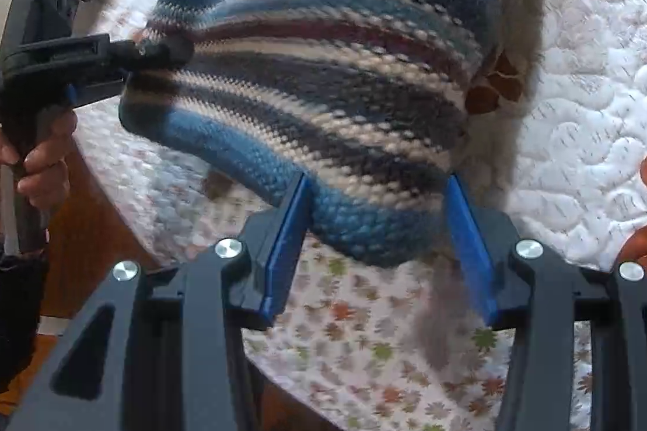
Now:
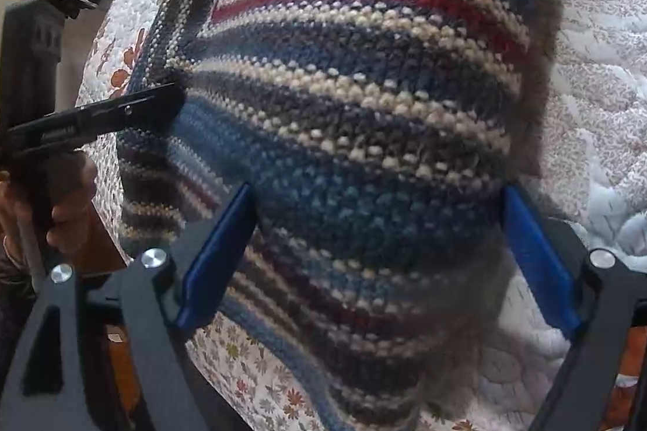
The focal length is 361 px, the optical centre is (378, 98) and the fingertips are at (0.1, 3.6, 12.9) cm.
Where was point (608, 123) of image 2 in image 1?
[612, 9]
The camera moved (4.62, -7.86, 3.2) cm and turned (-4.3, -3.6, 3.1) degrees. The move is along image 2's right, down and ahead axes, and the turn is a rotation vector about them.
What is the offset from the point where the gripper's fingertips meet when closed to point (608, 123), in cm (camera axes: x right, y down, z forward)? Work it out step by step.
Match in image 1: (612, 9)
Lens distortion: too large to triangulate
Depth ≈ 12.2 cm
Right of the camera ≈ 9.1 cm
Down from the camera ≈ 1.0 cm
Offset = (right, down, depth) − fingertips = (9.1, 1.0, 12.2) − (0.1, 3.6, 12.9) = (9.0, -2.6, -0.7) cm
If I closed now, would that point be between the fingertips? no
